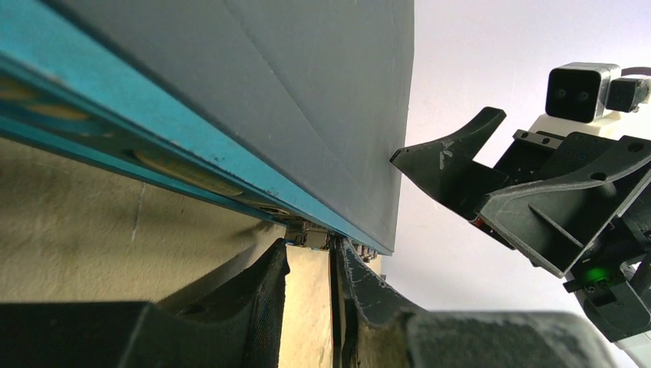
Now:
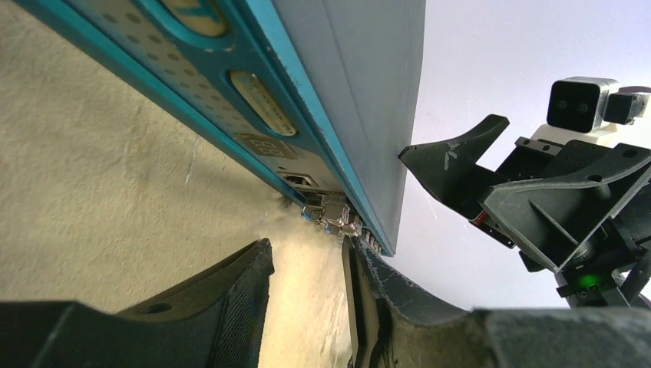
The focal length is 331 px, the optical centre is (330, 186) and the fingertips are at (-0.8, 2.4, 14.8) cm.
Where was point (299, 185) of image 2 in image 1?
[276, 213]
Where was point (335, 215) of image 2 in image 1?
[317, 241]
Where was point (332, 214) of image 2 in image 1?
[314, 241]
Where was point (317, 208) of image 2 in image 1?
[299, 234]
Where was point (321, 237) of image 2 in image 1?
[310, 251]
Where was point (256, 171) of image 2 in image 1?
[224, 205]
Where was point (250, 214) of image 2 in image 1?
[222, 250]
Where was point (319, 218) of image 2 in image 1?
[302, 243]
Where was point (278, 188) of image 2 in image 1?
[254, 215]
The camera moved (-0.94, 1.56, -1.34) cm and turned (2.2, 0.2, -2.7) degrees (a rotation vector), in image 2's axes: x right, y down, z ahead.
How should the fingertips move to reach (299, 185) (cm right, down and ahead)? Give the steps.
In image 1: (276, 213)
Lens distortion: small
Without the rotation = (276, 213) rotated by (-2.2, -0.2, 2.7) degrees = (273, 223)
Parallax in y = 223 − 185 = 38 px
Pixels from centre = 223 − 186 = 37 px
Depth = (focal length × move down − pixels from centre × move ahead) ÷ parallax = (331 × 1.56 − 37 × (-1.34)) ÷ 38 = (516.36 − (-49.58)) ÷ 38 = 565.94 ÷ 38 = 14.9 cm
Right of the camera = (x − centre x) × depth ÷ focal length = (299 − 330) × 14.9 ÷ 331 = -1.4 cm
Down from the camera = (y − centre y) × depth ÷ focal length = (185 − 186) × 14.9 ÷ 331 = 0.0 cm
From the fingertips = (right, down, depth) − fingertips = (-1.4, 0.0, 14.9) − (-0.8, 2.4, 14.8) = (-0.6, -2.4, 0.1) cm
Would closing now pinch that exact spot? no
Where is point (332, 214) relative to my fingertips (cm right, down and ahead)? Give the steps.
In image 1: (314, 241)
Lens distortion: small
Without the rotation = (314, 241) rotated by (-2.2, -0.2, 2.7) degrees = (310, 253)
Parallax in y = 253 − 214 = 39 px
Pixels from centre = 253 − 186 = 67 px
Depth = (focal length × move down − pixels from centre × move ahead) ÷ parallax = (331 × 1.56 − 67 × (-1.34)) ÷ 39 = (516.36 − (-89.78)) ÷ 39 = 606.14 ÷ 39 = 15.5 cm
Right of the camera = (x − centre x) × depth ÷ focal length = (332 − 330) × 15.5 ÷ 331 = 0.1 cm
Down from the camera = (y − centre y) × depth ÷ focal length = (214 − 186) × 15.5 ÷ 331 = 1.3 cm
From the fingertips = (right, down, depth) − fingertips = (0.1, 1.3, 15.5) − (-0.8, 2.4, 14.8) = (0.9, -1.1, 0.7) cm
Would closing now pinch that exact spot? maybe
